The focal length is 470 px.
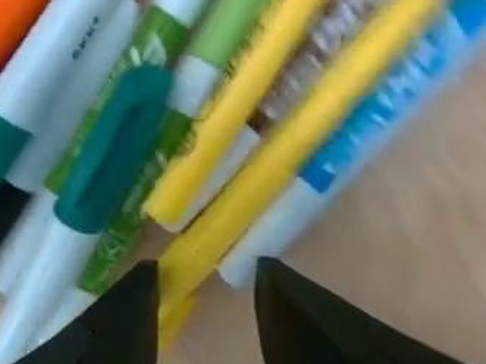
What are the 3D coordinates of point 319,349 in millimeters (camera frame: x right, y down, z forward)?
(11, 26, 74)

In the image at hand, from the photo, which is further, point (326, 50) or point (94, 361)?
point (326, 50)

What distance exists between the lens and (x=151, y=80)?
0.10 m

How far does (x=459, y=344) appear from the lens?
122 mm

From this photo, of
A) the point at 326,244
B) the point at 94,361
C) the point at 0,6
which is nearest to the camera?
the point at 94,361

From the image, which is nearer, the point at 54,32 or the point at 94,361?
the point at 94,361

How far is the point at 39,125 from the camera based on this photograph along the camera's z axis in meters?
0.10

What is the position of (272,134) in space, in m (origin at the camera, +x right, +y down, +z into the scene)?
(0.006, -0.010, 0.107)

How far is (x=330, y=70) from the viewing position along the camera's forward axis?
106mm

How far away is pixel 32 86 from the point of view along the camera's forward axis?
9.2cm

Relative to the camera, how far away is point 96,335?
6.4cm

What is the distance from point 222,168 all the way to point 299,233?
0.079ft

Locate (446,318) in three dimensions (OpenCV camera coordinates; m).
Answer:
(0.048, 0.033, 0.122)

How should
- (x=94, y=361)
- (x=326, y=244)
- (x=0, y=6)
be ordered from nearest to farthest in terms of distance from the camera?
(x=94, y=361)
(x=0, y=6)
(x=326, y=244)

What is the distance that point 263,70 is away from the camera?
4.07 inches

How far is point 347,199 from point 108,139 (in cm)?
5.9

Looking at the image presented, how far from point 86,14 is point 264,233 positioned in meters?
0.06

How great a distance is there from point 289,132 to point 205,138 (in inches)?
0.72

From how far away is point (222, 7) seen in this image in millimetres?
103

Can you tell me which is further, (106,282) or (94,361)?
(106,282)

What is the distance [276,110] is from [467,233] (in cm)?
5.4

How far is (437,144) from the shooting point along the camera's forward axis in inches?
4.66
